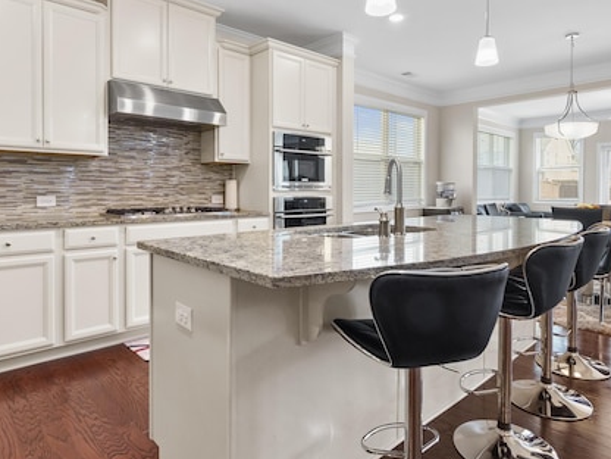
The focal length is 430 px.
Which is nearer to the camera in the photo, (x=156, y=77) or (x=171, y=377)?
(x=171, y=377)

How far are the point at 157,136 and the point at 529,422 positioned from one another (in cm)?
338

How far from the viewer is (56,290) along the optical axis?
9.35 ft

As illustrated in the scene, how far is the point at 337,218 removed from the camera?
4.57 meters

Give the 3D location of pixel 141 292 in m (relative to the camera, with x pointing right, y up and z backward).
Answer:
(-1.20, -0.45, -3.24)

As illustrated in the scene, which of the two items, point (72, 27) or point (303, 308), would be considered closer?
point (303, 308)

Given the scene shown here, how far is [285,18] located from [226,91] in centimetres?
91

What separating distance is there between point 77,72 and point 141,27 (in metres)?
0.61

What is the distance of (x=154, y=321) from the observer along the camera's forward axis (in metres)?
1.80

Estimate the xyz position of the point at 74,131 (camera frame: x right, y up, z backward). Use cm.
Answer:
(-162, 69, -301)

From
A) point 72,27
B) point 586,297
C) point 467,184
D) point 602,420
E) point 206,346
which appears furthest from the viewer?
point 467,184

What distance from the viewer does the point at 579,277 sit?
2.17m

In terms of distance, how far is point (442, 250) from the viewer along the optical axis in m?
1.60

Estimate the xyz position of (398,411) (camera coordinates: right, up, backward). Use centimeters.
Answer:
(41, -79, -195)

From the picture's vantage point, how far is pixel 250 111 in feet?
13.4

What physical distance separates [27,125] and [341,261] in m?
2.54

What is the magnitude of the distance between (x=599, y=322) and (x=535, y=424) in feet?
6.22

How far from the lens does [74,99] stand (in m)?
2.98

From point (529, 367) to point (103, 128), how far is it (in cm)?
335

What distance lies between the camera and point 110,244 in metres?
3.04

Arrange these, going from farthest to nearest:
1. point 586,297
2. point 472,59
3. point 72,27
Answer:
point 472,59 > point 586,297 > point 72,27

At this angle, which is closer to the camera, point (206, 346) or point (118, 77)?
point (206, 346)

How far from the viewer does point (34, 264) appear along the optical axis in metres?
2.75
